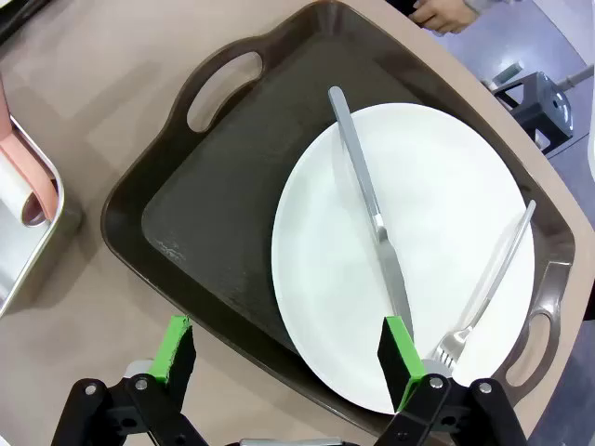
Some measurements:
the point at <95, 371> camera range ... 21.1 centimetres.
true distance the point at <166, 77> to the point at <43, 148> ... 12.4 centimetres.
est. distance the point at <388, 135> to the point at <536, 173> ... 22.0 centimetres.
